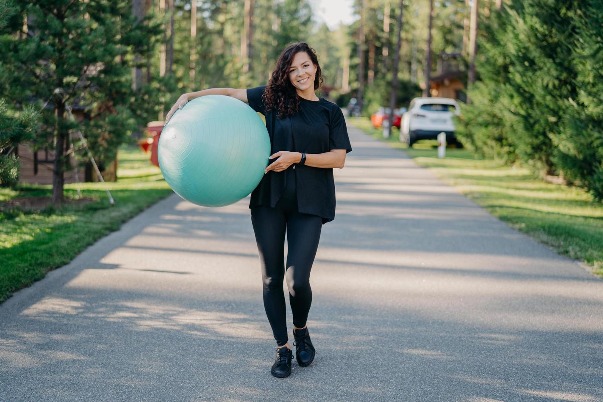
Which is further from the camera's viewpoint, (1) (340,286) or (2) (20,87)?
(2) (20,87)

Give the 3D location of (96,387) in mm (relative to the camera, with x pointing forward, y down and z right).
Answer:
(3887, 1073, -1177)

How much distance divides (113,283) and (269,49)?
71.0 m

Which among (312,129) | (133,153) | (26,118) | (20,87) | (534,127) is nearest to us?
(312,129)

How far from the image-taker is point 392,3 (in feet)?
223

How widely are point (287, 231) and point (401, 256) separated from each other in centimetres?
388

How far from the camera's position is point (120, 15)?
11.3m

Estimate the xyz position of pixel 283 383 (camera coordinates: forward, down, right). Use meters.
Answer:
(4.04, 1.09, -0.11)

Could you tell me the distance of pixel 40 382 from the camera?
394cm

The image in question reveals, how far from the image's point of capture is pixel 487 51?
1789 centimetres

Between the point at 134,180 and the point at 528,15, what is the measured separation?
9290mm

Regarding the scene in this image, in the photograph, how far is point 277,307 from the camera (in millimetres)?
4217

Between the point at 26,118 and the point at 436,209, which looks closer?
the point at 26,118

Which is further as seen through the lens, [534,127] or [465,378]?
[534,127]

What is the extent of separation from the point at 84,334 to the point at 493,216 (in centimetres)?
760

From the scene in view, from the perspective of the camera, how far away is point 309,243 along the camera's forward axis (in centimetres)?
409

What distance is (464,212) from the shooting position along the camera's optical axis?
11.2 meters

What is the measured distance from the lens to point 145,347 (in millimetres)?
4633

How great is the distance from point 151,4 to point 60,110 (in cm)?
2019

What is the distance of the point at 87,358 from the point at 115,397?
27.3 inches

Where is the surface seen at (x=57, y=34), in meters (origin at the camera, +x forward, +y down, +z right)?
(10.14, -2.50, -3.65)

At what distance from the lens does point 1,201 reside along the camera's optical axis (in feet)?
37.5

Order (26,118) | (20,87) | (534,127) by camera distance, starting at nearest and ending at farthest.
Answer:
(26,118) → (20,87) → (534,127)
